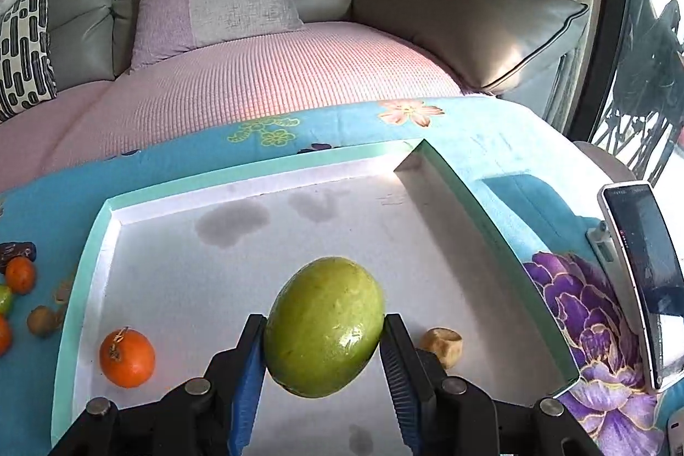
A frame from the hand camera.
- What width must the gripper clear to close on the smooth green oval mango-like fruit seen at (324, 326)?
1: 0.7 cm
2: 2.1 cm
3: 1.2 cm
4: 3.7 cm
- 4
- How far from the camera would you say the smooth green oval mango-like fruit seen at (324, 326) is?
1: 9.9 cm
2: 6.2 cm
- 1
- What is the depth value of the stem seen at (115, 352)?
1: 3.9 cm
2: 9.9 cm
3: 6.2 cm
4: 15.8 cm
- 4
